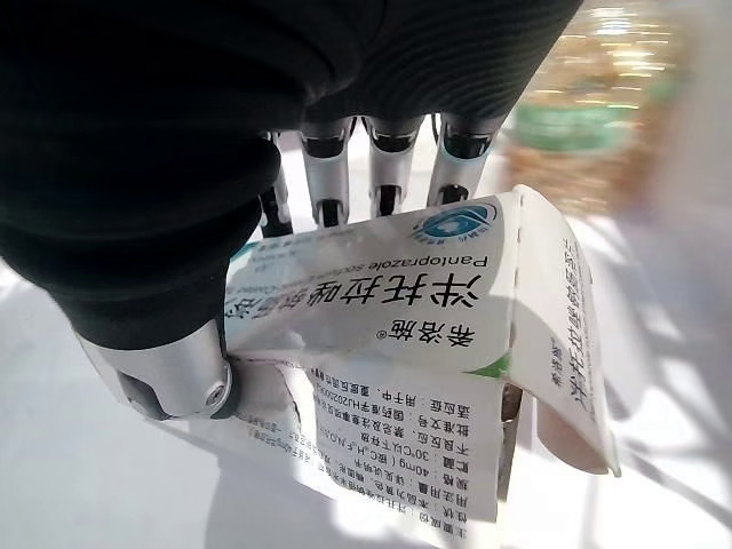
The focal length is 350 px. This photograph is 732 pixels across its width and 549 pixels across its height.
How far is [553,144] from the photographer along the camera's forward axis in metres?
0.171

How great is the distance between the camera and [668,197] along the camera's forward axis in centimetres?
18.5

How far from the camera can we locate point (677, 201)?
0.186 m

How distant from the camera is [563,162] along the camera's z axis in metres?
0.177

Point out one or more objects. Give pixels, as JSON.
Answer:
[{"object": "white medicine box", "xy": [400, 332]}]
